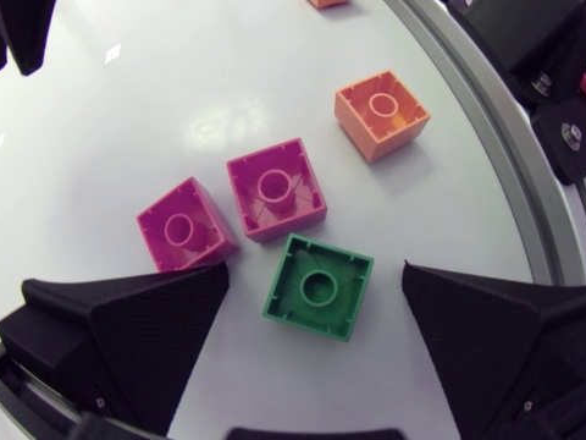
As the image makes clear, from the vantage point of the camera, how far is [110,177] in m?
0.138

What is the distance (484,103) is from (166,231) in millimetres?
167

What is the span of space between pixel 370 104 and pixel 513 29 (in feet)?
0.267

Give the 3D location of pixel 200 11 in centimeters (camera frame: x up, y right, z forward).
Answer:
(16.4, -7.8, 16.7)

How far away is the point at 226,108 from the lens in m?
0.140

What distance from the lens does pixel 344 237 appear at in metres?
0.120

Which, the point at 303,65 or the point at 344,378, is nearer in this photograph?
the point at 344,378

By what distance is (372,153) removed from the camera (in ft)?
0.371

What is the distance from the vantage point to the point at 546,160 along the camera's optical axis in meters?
0.080

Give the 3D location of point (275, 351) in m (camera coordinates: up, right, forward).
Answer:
(-0.057, -0.008, 0.111)

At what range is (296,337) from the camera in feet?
0.368

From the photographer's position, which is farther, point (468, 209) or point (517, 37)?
point (468, 209)

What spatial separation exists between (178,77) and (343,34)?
11.0 centimetres

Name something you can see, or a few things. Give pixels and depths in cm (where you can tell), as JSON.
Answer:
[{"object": "orange brick", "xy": [381, 115], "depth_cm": 10.8}, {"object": "red-pink brick", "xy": [277, 190]}, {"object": "green brick", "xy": [319, 285], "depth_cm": 10.4}]

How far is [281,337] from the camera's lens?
0.369 ft

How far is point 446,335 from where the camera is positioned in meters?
0.069

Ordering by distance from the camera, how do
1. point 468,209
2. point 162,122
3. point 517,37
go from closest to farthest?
1. point 517,37
2. point 468,209
3. point 162,122
